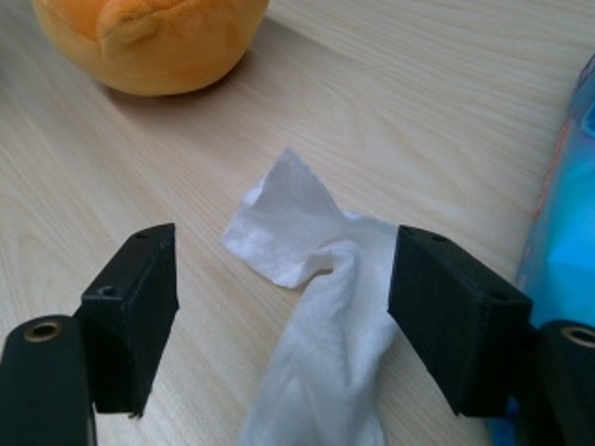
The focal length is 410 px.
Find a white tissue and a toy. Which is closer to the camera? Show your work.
White tissue: pixel (298, 238), depth ≈ 16.4 cm
Toy: pixel (157, 47), depth ≈ 20.3 cm
Compare the depths: 16.4 < 20.3
Answer: white tissue
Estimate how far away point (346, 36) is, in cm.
26.9
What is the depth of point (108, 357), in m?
0.070
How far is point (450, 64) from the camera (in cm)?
23.6
